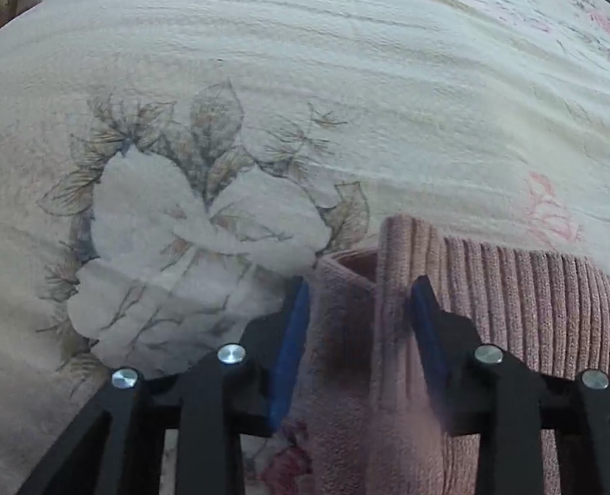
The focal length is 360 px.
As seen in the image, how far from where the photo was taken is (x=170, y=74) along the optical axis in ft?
0.667

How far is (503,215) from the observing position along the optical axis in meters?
0.182

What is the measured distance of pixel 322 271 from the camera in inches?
5.84

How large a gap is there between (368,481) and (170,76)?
236 mm

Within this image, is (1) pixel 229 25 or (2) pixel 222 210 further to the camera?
(1) pixel 229 25

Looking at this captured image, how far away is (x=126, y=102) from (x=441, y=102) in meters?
0.207

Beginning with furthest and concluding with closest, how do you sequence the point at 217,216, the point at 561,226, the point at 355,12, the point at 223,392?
the point at 355,12
the point at 561,226
the point at 217,216
the point at 223,392

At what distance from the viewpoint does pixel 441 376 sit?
7.8cm

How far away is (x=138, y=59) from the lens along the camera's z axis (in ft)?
0.673

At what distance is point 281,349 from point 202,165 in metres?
0.122

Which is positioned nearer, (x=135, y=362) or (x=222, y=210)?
(x=135, y=362)

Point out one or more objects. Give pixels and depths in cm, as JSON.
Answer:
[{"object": "white floral cover", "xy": [358, 48], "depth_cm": 24.2}, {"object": "pink knitted sweater", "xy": [594, 343], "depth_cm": 12.7}]

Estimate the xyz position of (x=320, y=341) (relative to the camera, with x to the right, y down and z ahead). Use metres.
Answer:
(0.005, 0.037, 0.140)

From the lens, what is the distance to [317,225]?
173 mm

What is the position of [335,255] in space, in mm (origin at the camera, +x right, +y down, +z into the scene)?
(13, 3, 156)

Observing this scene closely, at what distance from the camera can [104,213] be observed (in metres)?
0.162

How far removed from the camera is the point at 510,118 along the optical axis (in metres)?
0.225

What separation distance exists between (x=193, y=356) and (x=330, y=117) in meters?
0.151
